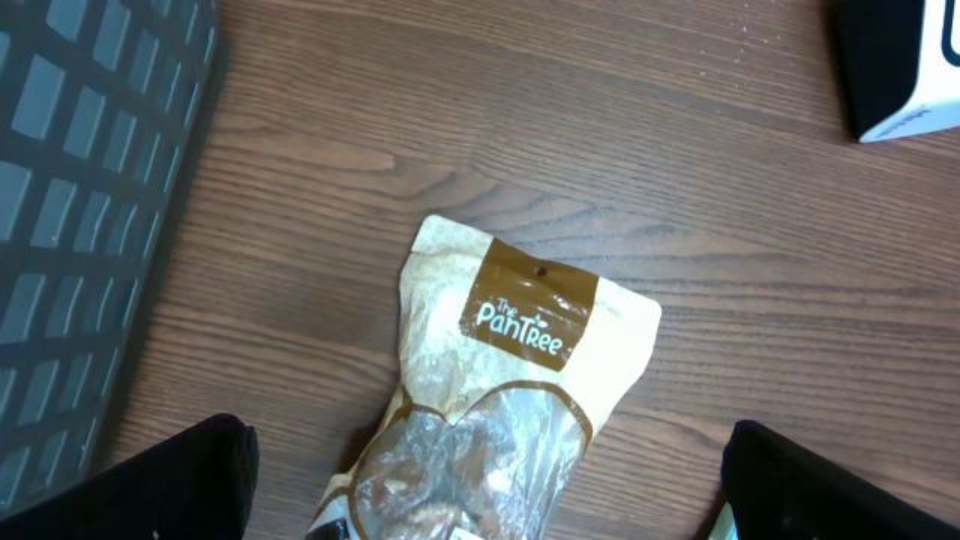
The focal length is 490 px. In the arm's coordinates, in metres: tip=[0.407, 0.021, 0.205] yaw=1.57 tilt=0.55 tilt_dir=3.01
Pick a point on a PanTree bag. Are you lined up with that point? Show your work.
PanTree bag: pixel (528, 335)
Going straight down, the gripper lands at: (453, 360)
Offset right in the image ≈ 0.042 m
Offset up in the image ≈ 0.014 m
Image right, in the arm's axes = (cos(yaw), sin(yaw)) = (cos(1.57), sin(1.57)) = (0.001, 1.000)
Image up, in the arm's axes = (-sin(yaw), cos(yaw)) = (-1.000, 0.001)
Move = offset right × image right + offset up × image up = 0.042 × (0.001, 1.000) + 0.014 × (-1.000, 0.001) = (-0.014, 0.042) m
New position = tip + move = (0.407, 0.021) + (-0.014, 0.042) = (0.393, 0.063) m
Distance to move = √((-0.014)² + 0.042²) = 0.044 m
Lined up (within 0.02 m)? 0.044 ≥ 0.02, so no
